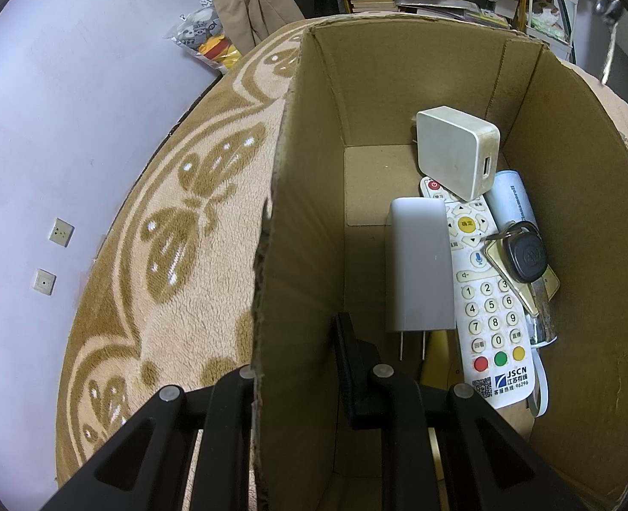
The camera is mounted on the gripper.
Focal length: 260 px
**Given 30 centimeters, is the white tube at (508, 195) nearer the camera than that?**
yes

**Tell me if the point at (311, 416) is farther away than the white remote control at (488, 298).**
no

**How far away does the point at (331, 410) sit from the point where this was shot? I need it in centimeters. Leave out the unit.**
12

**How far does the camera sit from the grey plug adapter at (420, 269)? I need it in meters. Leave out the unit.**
0.11

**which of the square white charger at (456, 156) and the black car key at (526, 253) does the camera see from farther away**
square white charger

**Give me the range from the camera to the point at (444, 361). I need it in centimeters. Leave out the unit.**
13

